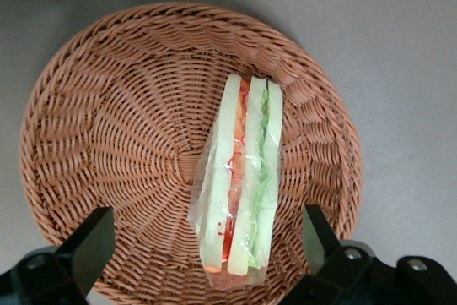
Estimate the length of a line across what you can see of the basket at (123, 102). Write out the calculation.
True size ≈ 28.9 cm
Opposite edges: (20, 154), (359, 154)
Apparent size = 359 - 20 = 339 px
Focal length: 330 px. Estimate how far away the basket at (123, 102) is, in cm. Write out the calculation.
Distance from the camera = focal length * true size / apparent size = 330 * 28.9 / 339 = 28.1 cm
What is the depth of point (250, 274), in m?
0.199
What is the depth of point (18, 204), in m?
0.360
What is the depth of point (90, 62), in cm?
27.3
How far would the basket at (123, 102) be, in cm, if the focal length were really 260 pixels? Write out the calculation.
Distance from the camera = focal length * true size / apparent size = 260 * 28.9 / 339 = 22.2 cm
